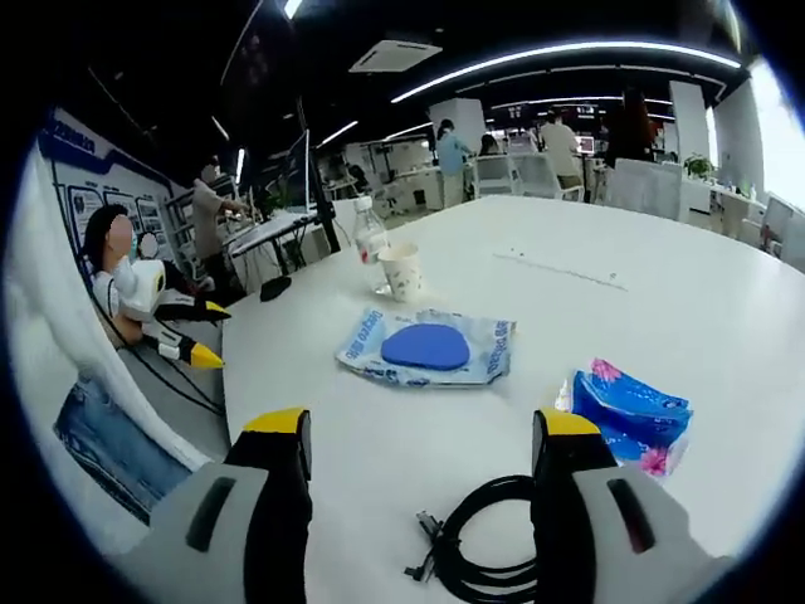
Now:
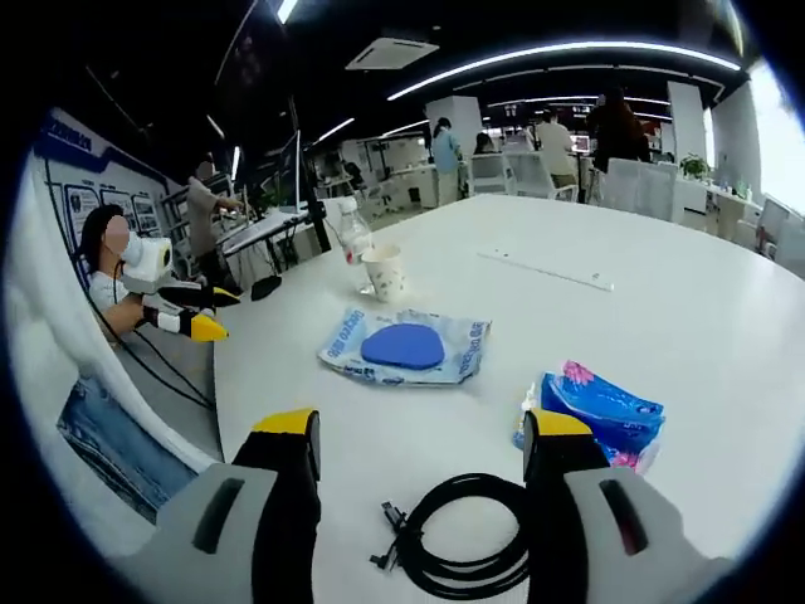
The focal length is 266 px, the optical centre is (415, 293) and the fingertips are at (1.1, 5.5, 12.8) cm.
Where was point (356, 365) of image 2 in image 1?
[377, 367]
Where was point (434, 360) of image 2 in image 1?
[460, 360]
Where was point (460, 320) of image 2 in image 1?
[481, 319]
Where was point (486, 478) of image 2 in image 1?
[523, 480]
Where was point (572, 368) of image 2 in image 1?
[600, 365]
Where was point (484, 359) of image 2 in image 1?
[512, 358]
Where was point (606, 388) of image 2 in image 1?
[634, 385]
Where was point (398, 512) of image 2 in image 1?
[434, 521]
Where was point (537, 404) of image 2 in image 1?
[570, 402]
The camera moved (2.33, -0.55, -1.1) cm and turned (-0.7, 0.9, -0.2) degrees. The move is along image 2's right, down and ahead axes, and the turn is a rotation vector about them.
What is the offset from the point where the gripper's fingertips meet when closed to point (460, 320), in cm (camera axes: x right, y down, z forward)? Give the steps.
Same point in image 1: (481, 319)
Lens distortion: too large to triangulate
Estimated depth ≈ 35.2 cm
Right of the camera = (x - centre x) · depth / focal length = (460 - 415) · 35.2 / 266 = 6.0 cm
Down from the camera = (y - centre y) · depth / focal length = (320 - 293) · 35.2 / 266 = 3.6 cm
From the fingertips = (right, down, depth) - fingertips = (6.0, 3.6, 35.2) - (1.1, 5.5, 12.8) = (4.9, -1.9, 22.4) cm
Between the fingers? no
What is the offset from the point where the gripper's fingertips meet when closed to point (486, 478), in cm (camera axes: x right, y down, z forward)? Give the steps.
Same point in image 1: (523, 480)
Lens distortion: too large to triangulate
Estimated depth ≈ 16.4 cm
Right of the camera ≈ 5.4 cm
Down from the camera ≈ 14.3 cm
From the fingertips = (right, down, depth) - fingertips = (5.4, 14.3, 16.4) - (1.1, 5.5, 12.8) = (4.3, 8.8, 3.6) cm
Between the fingers? no
